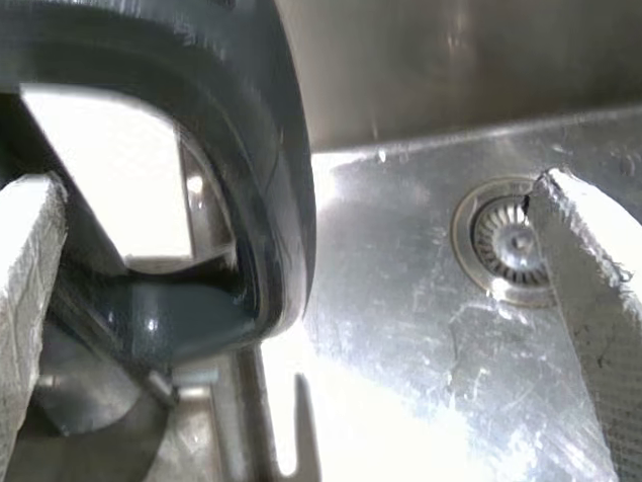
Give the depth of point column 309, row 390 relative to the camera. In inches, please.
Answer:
19.5
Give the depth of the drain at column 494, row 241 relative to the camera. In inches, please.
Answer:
21.9
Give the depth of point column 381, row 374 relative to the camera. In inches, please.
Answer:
19.9
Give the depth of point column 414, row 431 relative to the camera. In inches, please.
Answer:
19.4
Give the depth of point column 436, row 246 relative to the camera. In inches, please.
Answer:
21.7
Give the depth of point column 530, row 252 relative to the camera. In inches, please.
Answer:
21.7
